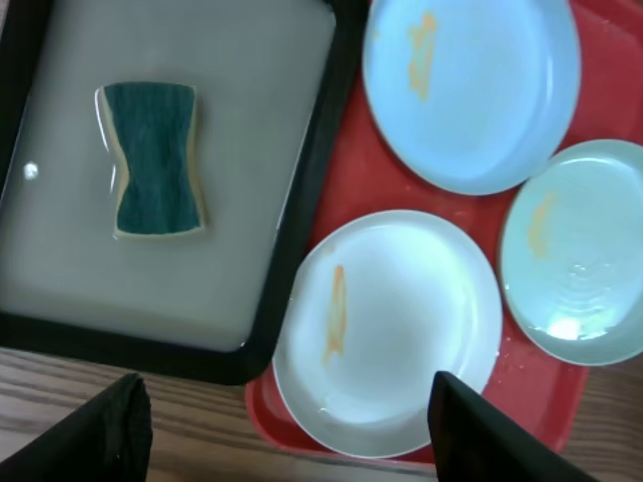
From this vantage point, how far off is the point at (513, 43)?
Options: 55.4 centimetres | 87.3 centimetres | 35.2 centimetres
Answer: 35.2 centimetres
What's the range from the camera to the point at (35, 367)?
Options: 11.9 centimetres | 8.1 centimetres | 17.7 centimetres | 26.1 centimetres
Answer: 26.1 centimetres
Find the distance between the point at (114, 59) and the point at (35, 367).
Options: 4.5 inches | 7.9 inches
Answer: 7.9 inches
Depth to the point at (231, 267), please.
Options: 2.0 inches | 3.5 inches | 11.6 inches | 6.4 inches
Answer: 11.6 inches
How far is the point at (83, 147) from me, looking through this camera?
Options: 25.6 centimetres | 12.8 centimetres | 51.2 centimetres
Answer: 25.6 centimetres
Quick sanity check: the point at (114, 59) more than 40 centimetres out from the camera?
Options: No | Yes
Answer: No
